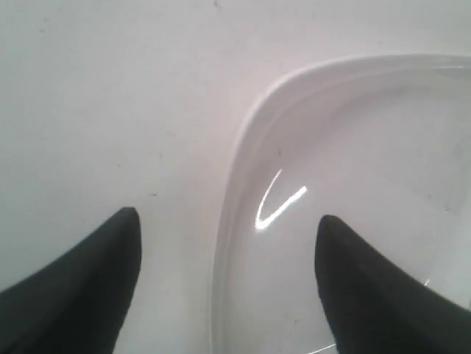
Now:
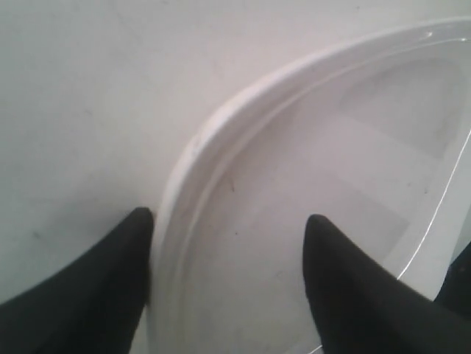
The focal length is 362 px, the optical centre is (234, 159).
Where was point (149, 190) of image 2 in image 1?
[231, 144]
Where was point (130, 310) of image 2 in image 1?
on the gripper
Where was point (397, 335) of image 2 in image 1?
on the gripper
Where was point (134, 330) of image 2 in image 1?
on the gripper
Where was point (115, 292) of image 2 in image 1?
on the gripper
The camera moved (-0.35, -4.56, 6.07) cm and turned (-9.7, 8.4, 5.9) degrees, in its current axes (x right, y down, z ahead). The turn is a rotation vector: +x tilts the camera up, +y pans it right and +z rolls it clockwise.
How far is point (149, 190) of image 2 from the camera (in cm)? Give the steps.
Same point in image 1: (231, 144)
Lens distortion: small
With the camera's turn undone = (231, 144) rotated by (9.7, -8.4, -5.9) degrees = (172, 84)
Parallax in y = 84 - 190 = -106 px
Pixels from centre = 84 - 159 = -75 px
Depth = (focal length * move down - pixels from centre * move ahead) / parallax = (362 * (-4.56) - (-75) * 6.07) / (-106) = (-1650.72 - (-455.25)) / (-106) = -1195.47 / (-106) = 11.3 cm
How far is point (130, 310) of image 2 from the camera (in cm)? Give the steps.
Same point in image 1: it moves with the camera, so can't triangulate
Depth by eye: about 8.8 cm
